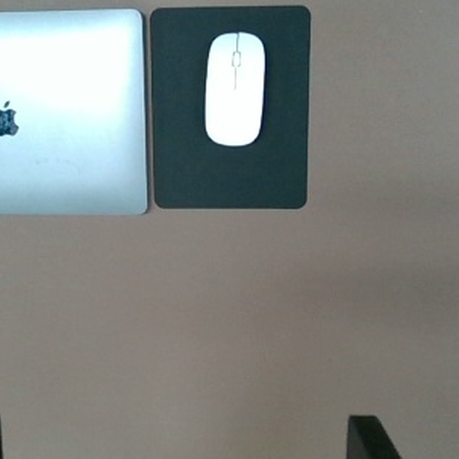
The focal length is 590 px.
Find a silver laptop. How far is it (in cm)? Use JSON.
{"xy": [2, 111], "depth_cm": 62.5}
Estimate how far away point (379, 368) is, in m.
0.664
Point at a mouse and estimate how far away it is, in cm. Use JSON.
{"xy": [238, 56], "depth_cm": 59.6}
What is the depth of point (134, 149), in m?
0.625
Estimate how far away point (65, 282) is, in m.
0.663
